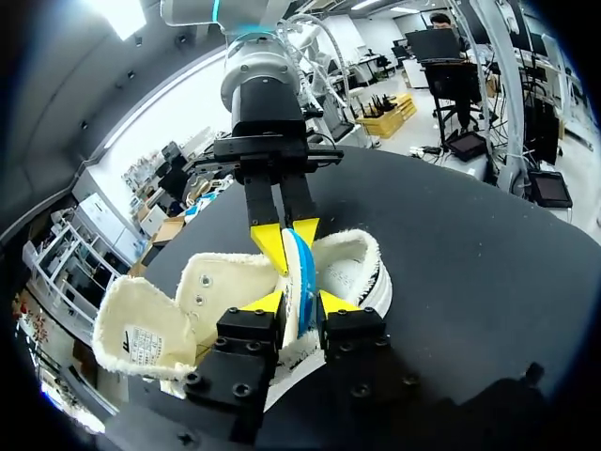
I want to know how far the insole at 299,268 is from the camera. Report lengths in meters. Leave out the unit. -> 0.113
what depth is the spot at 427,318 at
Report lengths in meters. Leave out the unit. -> 0.114
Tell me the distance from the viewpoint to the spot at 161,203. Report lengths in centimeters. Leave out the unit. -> 351.0
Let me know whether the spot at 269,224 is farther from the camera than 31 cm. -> no
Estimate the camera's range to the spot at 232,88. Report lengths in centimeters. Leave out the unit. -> 17.5
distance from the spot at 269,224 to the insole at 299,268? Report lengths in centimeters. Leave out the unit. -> 3.9
